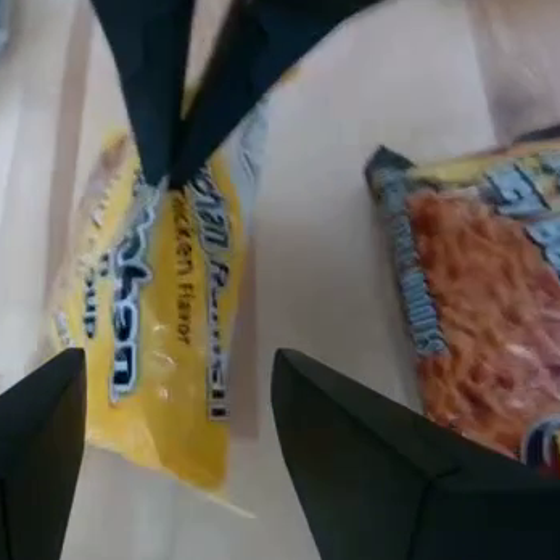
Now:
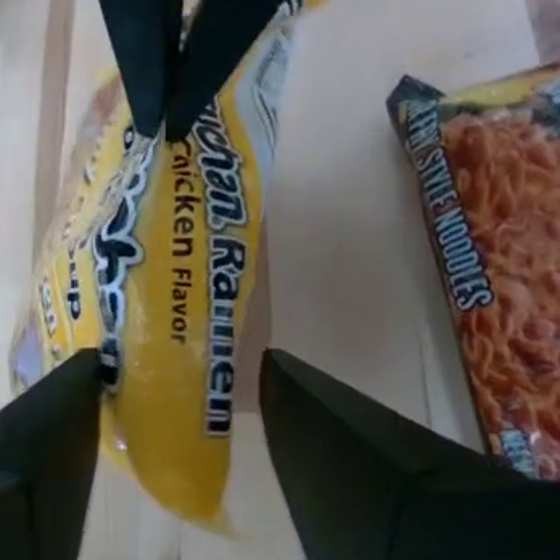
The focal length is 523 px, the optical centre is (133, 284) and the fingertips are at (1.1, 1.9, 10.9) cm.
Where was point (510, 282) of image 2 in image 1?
[459, 333]
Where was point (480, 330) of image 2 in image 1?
[434, 373]
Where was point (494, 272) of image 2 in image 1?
[447, 324]
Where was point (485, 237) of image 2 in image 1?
[440, 294]
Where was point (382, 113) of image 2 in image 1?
[359, 177]
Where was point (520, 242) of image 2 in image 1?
[467, 300]
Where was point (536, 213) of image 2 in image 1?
[480, 277]
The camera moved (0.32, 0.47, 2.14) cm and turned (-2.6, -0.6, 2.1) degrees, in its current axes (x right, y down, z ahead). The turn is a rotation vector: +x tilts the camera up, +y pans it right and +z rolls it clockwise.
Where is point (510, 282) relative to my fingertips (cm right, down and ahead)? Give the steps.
In image 1: (459, 333)
Lens distortion: small
Without the rotation = (459, 333) rotated by (2.6, 0.6, -2.1) degrees = (467, 297)
Parallax in x = 467 - 510 = -43 px
Pixels from centre = 467 - 133 = 334 px
Depth = (focal length * move right - pixels from centre * move ahead) / parallax = (523 * 0.32 - 334 * 2.14) / (-43) = (167.36 - 714.76) / (-43) = -547.4 / (-43) = 12.7 cm
Right of the camera ~ 9.3 cm
Down from the camera ~ -0.1 cm
Offset = (right, down, depth) - fingertips = (9.3, -0.1, 12.7) - (1.1, 1.9, 10.9) = (8.2, -2.0, 1.8) cm
Would closing now pinch that exact spot? no
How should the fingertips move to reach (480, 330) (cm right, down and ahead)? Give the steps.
In image 1: (434, 373)
Lens distortion: small
Without the rotation = (434, 373) rotated by (2.6, 0.6, -2.1) degrees = (442, 338)
Parallax in x = 442 - 480 = -38 px
Pixels from centre = 442 - 133 = 309 px
Depth = (focal length * move right - pixels from centre * move ahead) / parallax = (523 * 0.32 - 309 * 2.14) / (-38) = (167.36 - 661.26) / (-38) = -493.9 / (-38) = 13.0 cm
Right of the camera = (x - centre x) * depth / focal length = (480 - 133) * 13.0 / 523 = 8.6 cm
Down from the camera = (y - centre y) * depth / focal length = (330 - 284) * 13.0 / 523 = 1.1 cm
Offset = (right, down, depth) - fingertips = (8.6, 1.1, 13.0) - (1.1, 1.9, 10.9) = (7.5, -0.8, 2.1) cm
Would closing now pinch that exact spot? no
